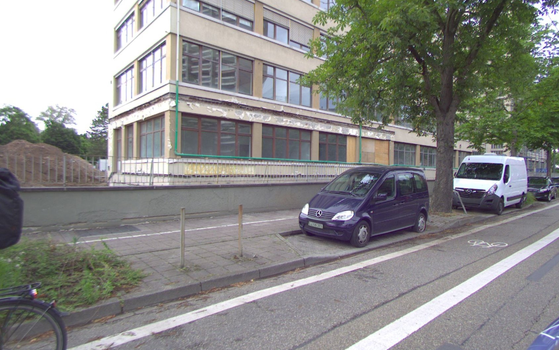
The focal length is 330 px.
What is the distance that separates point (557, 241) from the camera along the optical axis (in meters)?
7.40

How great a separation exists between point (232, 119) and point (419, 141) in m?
25.2

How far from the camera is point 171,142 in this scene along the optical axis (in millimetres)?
18643

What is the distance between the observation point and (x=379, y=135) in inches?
1268

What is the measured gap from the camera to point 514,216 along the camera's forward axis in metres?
12.2

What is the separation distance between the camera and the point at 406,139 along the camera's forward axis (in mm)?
35600

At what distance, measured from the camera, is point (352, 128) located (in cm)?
2934

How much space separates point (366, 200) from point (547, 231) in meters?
5.52

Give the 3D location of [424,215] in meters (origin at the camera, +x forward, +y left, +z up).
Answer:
(9.17, -4.09, -1.09)

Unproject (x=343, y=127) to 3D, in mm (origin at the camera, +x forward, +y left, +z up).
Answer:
(28553, -5581, 3962)

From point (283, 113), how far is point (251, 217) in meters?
15.2

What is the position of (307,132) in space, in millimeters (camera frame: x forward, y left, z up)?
(26731, -2295, 3329)

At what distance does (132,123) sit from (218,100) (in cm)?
758

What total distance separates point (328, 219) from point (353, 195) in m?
0.94

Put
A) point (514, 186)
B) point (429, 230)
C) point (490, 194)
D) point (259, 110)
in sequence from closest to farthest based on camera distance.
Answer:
point (429, 230), point (490, 194), point (514, 186), point (259, 110)

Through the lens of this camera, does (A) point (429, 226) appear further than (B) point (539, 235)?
Yes

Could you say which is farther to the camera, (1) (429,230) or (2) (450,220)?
(2) (450,220)

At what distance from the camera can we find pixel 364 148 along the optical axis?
30917 mm

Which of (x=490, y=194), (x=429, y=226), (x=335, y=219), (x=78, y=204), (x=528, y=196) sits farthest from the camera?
(x=528, y=196)

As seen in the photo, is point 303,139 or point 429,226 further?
point 303,139

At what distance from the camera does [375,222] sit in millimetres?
7522

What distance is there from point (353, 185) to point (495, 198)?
298 inches

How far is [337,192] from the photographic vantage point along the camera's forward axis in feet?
25.9
